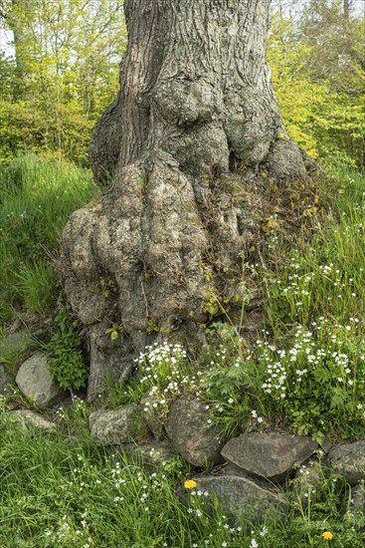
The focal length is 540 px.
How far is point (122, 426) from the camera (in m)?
3.514
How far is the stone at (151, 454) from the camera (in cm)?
330.1
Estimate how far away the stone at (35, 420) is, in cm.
394.1
